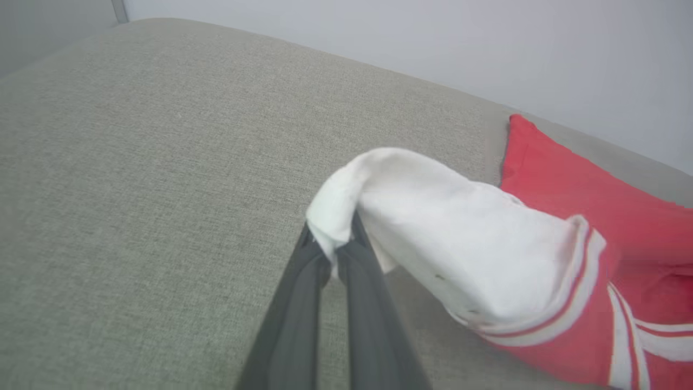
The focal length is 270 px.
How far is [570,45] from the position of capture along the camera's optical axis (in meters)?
0.516

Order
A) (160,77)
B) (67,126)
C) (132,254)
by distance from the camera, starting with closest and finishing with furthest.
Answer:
1. (132,254)
2. (67,126)
3. (160,77)

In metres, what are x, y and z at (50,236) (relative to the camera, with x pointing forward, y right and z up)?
(0.142, -0.167, -0.030)

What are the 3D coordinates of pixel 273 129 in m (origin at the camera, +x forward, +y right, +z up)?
(0.238, -0.064, 0.049)

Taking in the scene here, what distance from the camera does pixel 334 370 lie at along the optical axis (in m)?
0.136

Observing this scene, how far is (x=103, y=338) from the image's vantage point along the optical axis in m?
0.119

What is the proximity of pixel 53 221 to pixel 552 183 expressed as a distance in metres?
0.413

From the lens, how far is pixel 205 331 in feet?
0.432

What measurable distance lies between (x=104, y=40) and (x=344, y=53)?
0.415 metres

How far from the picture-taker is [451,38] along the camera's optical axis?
53.7 cm

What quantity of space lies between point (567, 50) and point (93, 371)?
784 mm

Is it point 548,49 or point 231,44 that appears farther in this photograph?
point 548,49

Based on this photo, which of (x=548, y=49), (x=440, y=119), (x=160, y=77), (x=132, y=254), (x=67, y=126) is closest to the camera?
(x=132, y=254)

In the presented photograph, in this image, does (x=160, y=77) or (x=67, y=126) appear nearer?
(x=67, y=126)

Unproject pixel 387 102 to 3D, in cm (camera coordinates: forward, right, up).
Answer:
(32.2, 5.0, 9.9)

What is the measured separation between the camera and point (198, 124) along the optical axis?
0.223m

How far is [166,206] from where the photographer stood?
16.9cm

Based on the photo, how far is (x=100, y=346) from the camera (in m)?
0.117

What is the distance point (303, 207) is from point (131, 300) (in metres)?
0.108

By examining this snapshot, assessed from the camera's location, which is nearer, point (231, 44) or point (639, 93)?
point (231, 44)

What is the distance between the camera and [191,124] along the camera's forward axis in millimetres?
222

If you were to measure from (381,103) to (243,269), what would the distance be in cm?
24.0

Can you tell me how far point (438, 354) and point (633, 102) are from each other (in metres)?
0.784
